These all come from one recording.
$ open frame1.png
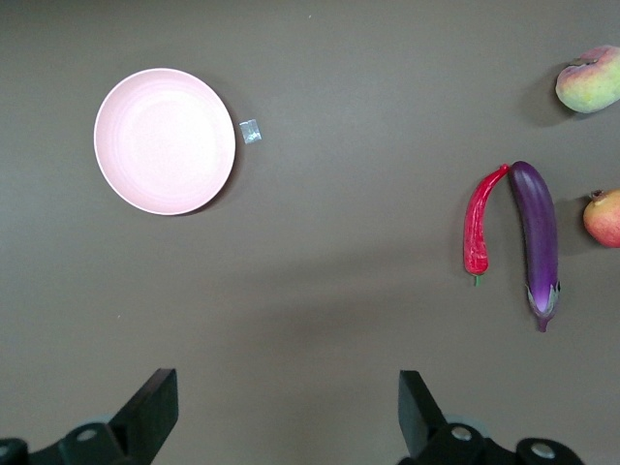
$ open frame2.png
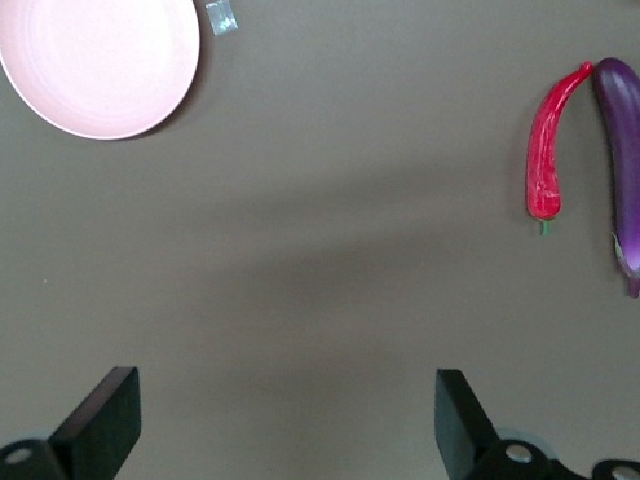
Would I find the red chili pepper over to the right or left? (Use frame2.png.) right
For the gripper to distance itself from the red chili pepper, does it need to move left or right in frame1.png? left
